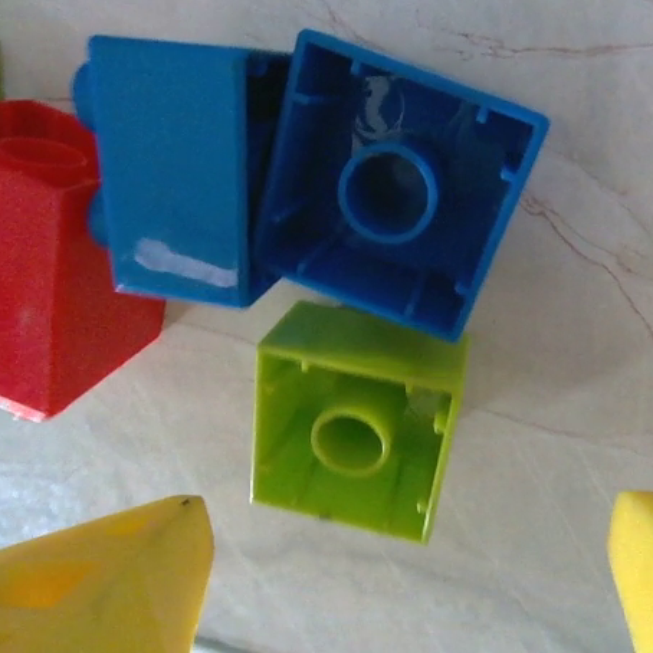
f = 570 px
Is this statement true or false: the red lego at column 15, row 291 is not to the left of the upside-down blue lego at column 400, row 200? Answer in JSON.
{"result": "false"}
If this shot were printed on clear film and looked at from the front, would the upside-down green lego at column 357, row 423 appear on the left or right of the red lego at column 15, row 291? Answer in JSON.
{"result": "right"}
